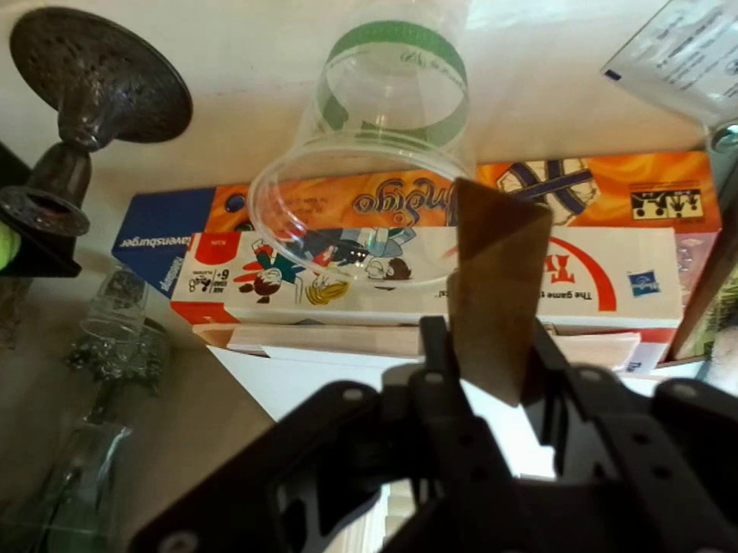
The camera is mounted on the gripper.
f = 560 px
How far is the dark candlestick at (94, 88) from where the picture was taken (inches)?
11.4

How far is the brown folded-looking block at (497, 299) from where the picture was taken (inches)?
5.3

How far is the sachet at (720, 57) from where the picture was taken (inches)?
9.5

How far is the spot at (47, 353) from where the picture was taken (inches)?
23.7

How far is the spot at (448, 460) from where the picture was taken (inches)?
3.6

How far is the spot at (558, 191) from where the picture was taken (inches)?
12.0

